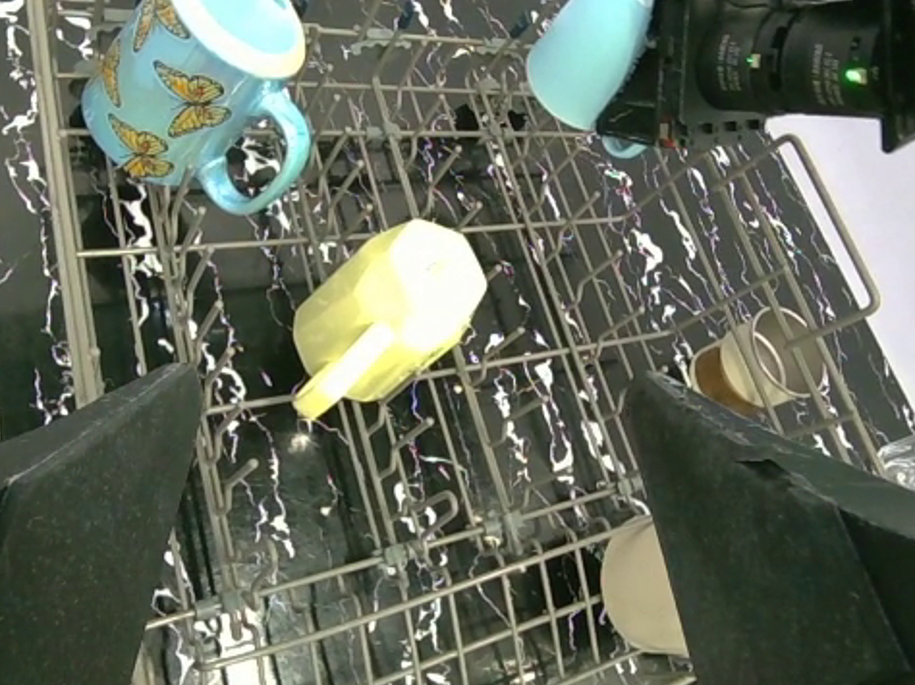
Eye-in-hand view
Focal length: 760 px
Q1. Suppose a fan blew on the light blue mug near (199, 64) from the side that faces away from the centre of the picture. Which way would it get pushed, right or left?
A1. right

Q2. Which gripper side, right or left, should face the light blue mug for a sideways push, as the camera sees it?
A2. left

